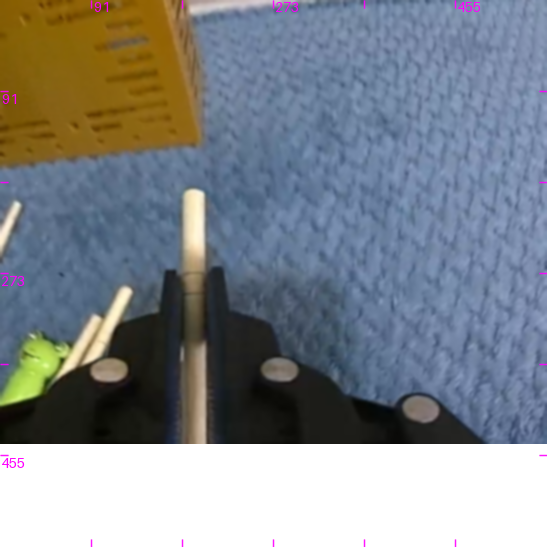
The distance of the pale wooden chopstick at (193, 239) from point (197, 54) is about 200 millimeters.
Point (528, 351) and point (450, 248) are 64 millimeters apart.
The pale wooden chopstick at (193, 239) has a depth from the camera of 130 millimeters.
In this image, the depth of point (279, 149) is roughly 259 millimeters.
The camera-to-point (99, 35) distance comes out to 203 millimeters.
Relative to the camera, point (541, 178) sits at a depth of 230 millimeters.
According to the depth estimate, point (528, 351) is 175 millimeters from the camera.
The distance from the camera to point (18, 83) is 219 millimeters.
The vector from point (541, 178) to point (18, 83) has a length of 302 millimeters.
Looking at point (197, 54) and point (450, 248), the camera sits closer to point (450, 248).
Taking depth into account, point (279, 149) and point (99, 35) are 117 millimeters apart.
